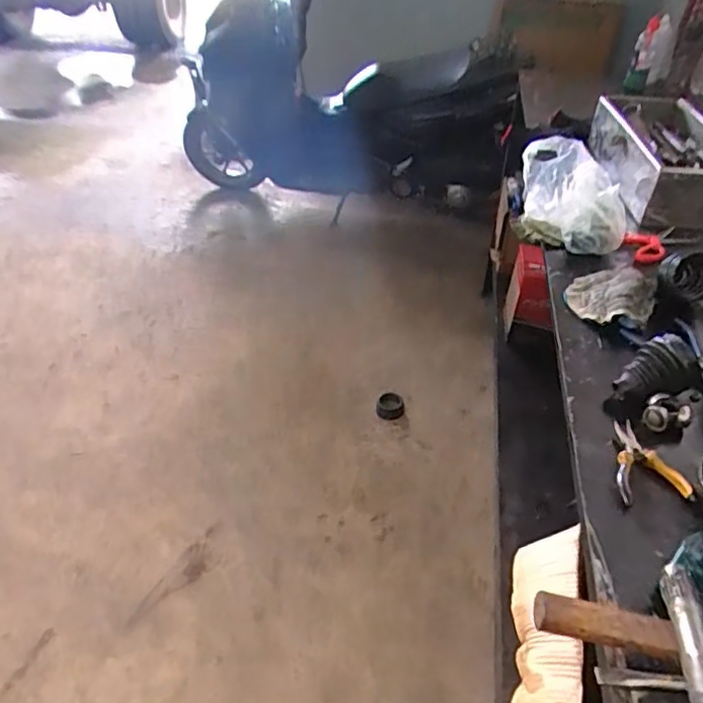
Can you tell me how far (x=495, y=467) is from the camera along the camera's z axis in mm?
1805

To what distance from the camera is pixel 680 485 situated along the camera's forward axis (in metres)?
0.66

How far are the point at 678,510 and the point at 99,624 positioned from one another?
1.37m

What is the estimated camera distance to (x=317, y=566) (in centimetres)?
164.2

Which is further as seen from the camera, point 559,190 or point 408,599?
point 408,599

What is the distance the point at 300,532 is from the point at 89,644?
601 millimetres

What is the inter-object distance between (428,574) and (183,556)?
0.67m

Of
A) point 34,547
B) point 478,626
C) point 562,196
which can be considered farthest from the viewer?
point 34,547

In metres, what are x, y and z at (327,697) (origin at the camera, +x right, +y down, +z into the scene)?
(-0.052, 0.763, 1.301)

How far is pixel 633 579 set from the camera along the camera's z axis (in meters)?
0.59

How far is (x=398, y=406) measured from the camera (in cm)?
218.4

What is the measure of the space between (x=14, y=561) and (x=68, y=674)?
36.2cm

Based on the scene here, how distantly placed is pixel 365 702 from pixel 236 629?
0.36 m

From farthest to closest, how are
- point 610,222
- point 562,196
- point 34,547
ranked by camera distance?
point 34,547 → point 562,196 → point 610,222

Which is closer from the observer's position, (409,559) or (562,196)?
(562,196)

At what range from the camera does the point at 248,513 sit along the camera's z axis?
177.5 centimetres

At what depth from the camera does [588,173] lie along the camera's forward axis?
4.394 ft

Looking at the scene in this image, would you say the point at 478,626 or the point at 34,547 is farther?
the point at 34,547

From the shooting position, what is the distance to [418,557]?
5.424 ft

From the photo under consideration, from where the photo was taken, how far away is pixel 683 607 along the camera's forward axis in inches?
15.69

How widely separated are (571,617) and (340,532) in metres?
1.29

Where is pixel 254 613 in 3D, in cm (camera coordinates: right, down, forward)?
(-24.3, 65.8, 148.4)

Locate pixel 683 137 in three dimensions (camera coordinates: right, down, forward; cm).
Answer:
(90.9, -58.7, 161.7)
